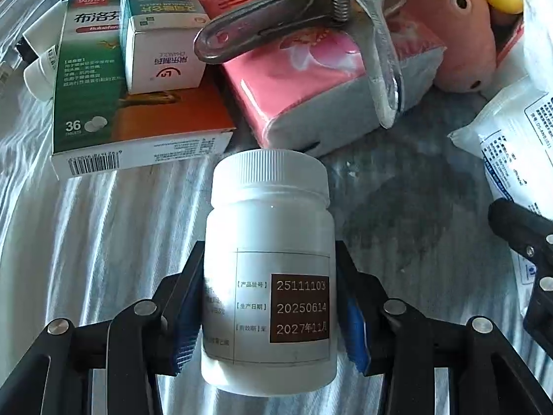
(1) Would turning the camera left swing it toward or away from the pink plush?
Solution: Away from.
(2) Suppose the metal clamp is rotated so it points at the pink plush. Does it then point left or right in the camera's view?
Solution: Right.
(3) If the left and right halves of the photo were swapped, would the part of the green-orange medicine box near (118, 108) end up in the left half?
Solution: No.
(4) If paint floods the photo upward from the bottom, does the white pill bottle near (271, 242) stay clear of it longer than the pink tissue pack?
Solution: No.
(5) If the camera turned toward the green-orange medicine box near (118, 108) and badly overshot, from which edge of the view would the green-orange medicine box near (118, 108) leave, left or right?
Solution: Right.
